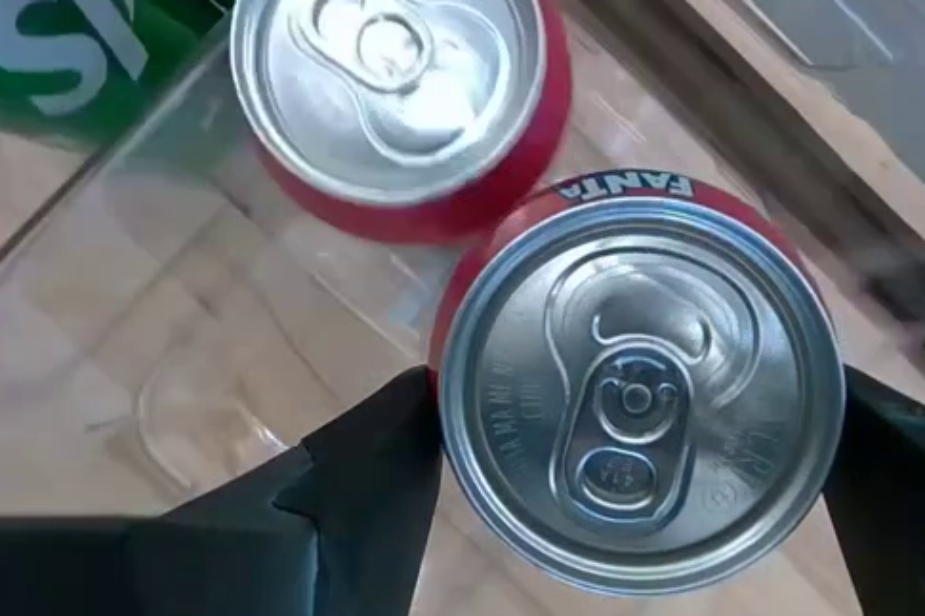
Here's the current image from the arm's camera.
1. In terms of the image's left and right, which way does the silver-topped can at (637, 365) go to reach the green can at (69, 21)?
left
2. With respect to the camera, is the green can at (69, 21) moved farther or closer when it's brought to the silver-topped can at (637, 365)?
closer
3. Looking at the picture, would you say the red metal soda can at (403, 60) is left or right of the green can at (69, 21)?
right
4. Given a maximum jaw aperture of 40 mm, is the silver-topped can at (637, 365) too wide to be grasped between the jaws?
yes
5. The red metal soda can at (403, 60) doesn't move. Which direction in the frame, up or down, does the silver-topped can at (637, 365) have to travel to reach it?
up
6. In the wrist camera image, which vertical direction is the green can at (69, 21) from the silver-topped can at (637, 365)? Reply with down or up.
up
